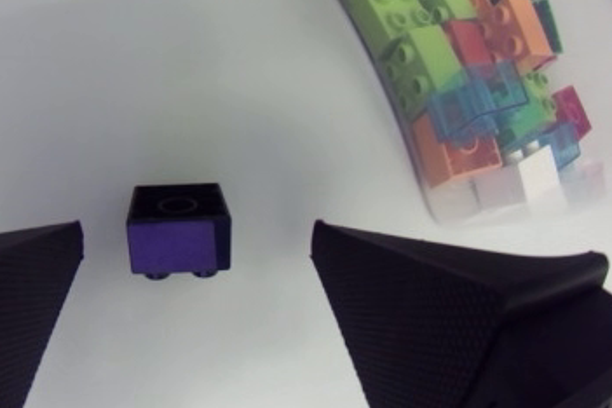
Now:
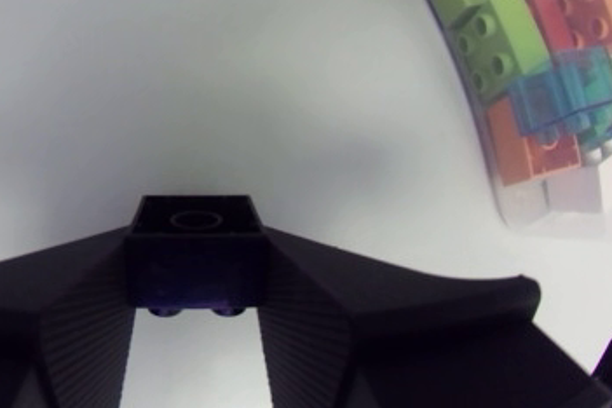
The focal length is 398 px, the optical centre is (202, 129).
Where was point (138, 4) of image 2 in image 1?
[114, 46]
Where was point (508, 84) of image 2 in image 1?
[426, 101]
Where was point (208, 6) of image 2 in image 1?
[172, 48]
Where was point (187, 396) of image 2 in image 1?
[161, 375]
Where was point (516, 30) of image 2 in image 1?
[433, 55]
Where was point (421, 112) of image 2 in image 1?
[353, 130]
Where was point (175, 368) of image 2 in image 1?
[150, 349]
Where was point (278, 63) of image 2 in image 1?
[229, 94]
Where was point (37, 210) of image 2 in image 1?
[31, 216]
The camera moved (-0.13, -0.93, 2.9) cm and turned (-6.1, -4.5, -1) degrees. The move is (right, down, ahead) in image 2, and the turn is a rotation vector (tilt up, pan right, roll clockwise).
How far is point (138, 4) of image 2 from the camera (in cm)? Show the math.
In image 1: (114, 46)
Lens distortion: too large to triangulate
Estimated depth ≈ 14.6 cm
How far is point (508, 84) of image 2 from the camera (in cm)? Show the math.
In image 1: (426, 101)
Lens distortion: too large to triangulate
Estimated depth ≈ 10.5 cm
